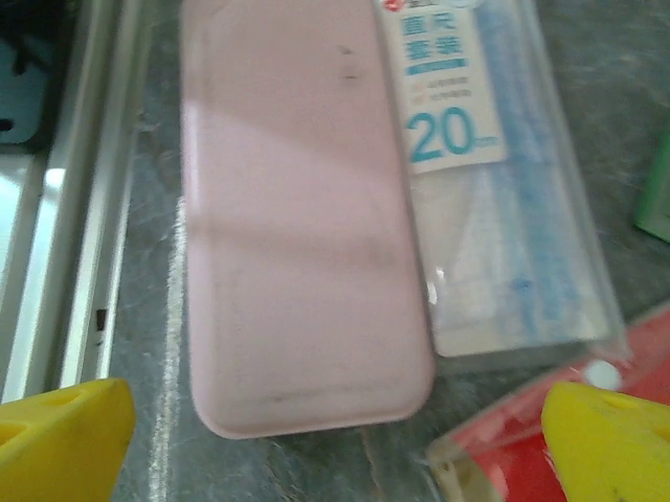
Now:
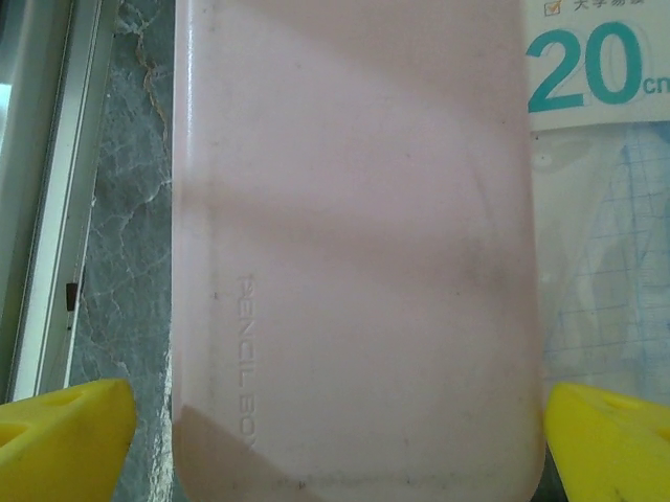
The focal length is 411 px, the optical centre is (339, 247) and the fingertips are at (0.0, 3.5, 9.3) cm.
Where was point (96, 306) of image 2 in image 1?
[127, 315]
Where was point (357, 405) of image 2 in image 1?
[310, 345]
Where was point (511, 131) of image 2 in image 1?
[390, 173]
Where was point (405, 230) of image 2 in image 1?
[331, 236]
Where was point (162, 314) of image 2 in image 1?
[177, 314]
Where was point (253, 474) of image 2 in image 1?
[245, 396]
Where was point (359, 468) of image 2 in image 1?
[314, 385]
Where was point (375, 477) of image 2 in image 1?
[325, 389]
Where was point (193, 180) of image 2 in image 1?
[199, 217]
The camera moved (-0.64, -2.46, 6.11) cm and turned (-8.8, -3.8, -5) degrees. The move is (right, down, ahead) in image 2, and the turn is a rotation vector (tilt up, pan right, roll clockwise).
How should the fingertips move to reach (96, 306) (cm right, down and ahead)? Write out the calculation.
Match in image 1: (127, 315)
Lens distortion: small
Corrected for the turn = (127, 315) rotated by (8.8, 3.8, 5) degrees = (160, 233)
Disparity in y = 233 - 306 = -73 px
Pixels from centre = 233 - 247 = -14 px
Depth = (focal length × move down - pixels from centre × move ahead) / disparity = (411 × (-2.46) - (-14) × 6.11) / (-73) = (-1011.06 - (-85.54)) / (-73) = -925.52 / (-73) = 12.7 cm
Right of the camera = (x - centre x) × depth / focal length = (96 - 339) × 12.7 / 411 = -7.5 cm
Down from the camera = (y - centre y) × depth / focal length = (306 - 247) × 12.7 / 411 = 1.8 cm
From the fingertips = (right, down, depth) - fingertips = (-7.5, 1.8, 12.7) - (0.0, 3.5, 9.3) = (-7.5, -1.7, 3.4) cm
Between the fingers? no
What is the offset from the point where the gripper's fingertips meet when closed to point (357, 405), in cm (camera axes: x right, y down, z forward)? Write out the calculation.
Match in image 1: (310, 345)
Lens distortion: small
Corrected for the turn = (310, 345) rotated by (8.8, 3.8, 5) degrees = (332, 278)
Disparity in y = 278 - 405 = -127 px
Pixels from centre = 278 - 247 = 31 px
Depth = (focal length × move down - pixels from centre × move ahead) / disparity = (411 × (-2.46) - 31 × 6.11) / (-127) = (-1011.06 - 189.41) / (-127) = -1200.47 / (-127) = 9.5 cm
Right of the camera = (x - centre x) × depth / focal length = (357 - 339) × 9.5 / 411 = 0.4 cm
Down from the camera = (y - centre y) × depth / focal length = (405 - 247) × 9.5 / 411 = 3.7 cm
From the fingertips = (right, down, depth) - fingertips = (0.4, 3.7, 9.5) - (0.0, 3.5, 9.3) = (0.4, 0.2, 0.2) cm
Between the fingers? yes
